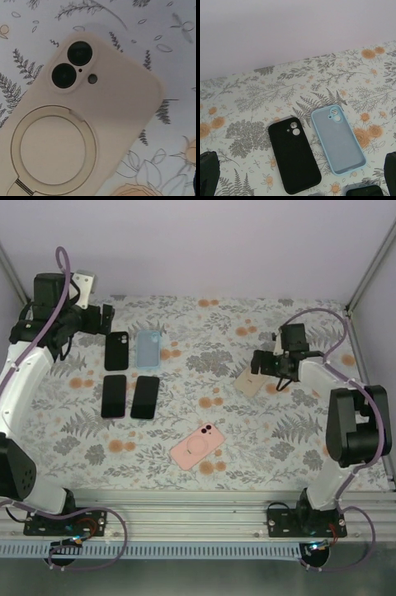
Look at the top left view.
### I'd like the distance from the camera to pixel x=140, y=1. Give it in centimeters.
16.7cm

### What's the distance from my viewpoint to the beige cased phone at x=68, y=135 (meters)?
0.154m

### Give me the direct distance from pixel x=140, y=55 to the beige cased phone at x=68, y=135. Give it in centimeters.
7.1cm

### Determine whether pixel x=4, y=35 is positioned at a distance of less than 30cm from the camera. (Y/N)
Y

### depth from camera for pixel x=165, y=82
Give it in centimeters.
16.1cm

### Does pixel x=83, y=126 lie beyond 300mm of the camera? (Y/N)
N

